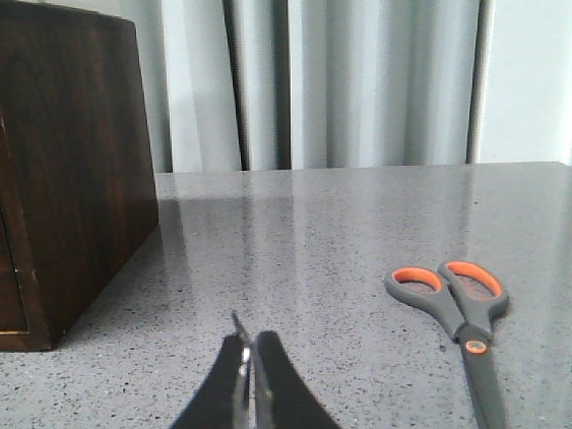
### What lateral offset separates the scissors at <471, 344> from the gripper's fingertips?
[1] 12.7 centimetres to the right
[2] 12.7 centimetres to the left
1

